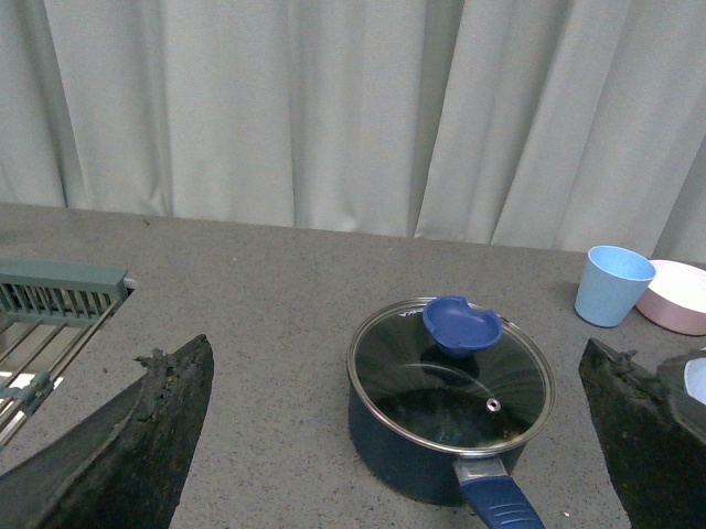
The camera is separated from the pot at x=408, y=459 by 32 centimeters.
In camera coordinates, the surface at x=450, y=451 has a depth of 30 centimeters.
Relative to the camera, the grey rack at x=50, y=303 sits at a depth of 61 centimeters.
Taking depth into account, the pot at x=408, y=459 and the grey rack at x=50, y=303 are 55 centimeters apart.
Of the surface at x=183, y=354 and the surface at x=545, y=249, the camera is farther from the surface at x=545, y=249.
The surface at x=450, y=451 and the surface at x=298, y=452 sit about 14 centimeters from each other.
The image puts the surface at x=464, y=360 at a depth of 38 centimeters.
